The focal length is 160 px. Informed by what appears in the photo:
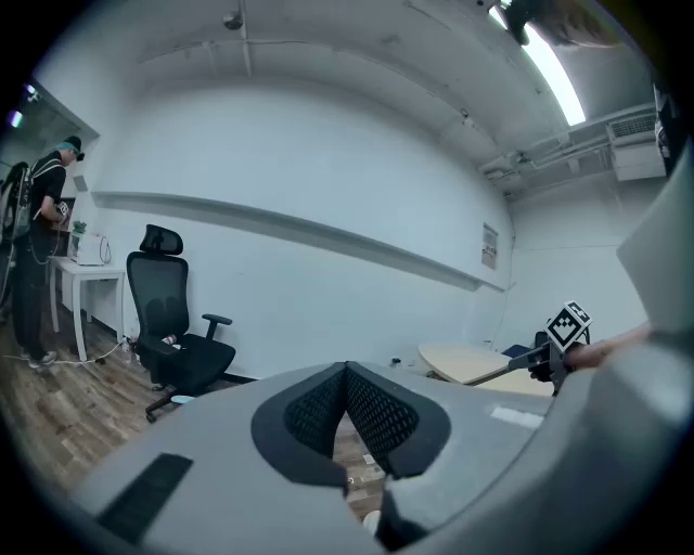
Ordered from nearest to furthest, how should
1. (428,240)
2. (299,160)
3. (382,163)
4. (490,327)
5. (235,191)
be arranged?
(235,191), (299,160), (382,163), (428,240), (490,327)

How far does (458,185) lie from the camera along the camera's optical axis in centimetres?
156.7

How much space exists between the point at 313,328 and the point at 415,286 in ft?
3.531

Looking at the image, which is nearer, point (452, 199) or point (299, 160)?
point (299, 160)

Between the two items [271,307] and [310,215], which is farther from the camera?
[271,307]

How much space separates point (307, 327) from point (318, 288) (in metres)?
0.345

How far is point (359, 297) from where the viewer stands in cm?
144.2

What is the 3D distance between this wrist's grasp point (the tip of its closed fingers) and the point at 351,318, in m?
1.356

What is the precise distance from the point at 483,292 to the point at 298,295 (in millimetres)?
2421

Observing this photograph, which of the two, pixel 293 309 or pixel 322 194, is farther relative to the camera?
pixel 293 309

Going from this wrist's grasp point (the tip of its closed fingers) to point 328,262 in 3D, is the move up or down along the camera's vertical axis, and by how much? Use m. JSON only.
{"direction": "up", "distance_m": 0.191}

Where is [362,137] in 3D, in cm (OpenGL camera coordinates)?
(16.0, 131.5, -122.9)

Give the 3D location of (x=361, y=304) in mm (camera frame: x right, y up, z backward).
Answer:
(145, -222, -1450)

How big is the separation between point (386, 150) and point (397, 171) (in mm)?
245

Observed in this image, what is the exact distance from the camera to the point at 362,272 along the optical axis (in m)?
1.437

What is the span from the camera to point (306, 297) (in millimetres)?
1319

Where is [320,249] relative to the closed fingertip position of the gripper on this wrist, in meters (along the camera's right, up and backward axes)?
(-0.214, 0.297, -1.221)

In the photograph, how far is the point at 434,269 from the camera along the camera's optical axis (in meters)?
1.659

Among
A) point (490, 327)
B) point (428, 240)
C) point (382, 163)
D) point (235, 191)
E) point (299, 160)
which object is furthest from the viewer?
point (490, 327)

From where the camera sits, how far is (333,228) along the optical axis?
1.232m

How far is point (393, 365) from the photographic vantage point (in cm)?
158.3

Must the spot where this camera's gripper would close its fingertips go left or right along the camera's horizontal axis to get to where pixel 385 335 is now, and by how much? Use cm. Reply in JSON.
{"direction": "right", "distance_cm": 38.4}

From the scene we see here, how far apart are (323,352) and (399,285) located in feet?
3.106

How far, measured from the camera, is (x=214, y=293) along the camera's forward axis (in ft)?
3.668

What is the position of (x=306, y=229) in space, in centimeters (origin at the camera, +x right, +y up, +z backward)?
(-32.0, 41.1, -129.2)

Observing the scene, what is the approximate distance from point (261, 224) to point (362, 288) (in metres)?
1.004

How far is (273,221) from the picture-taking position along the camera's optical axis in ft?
4.003
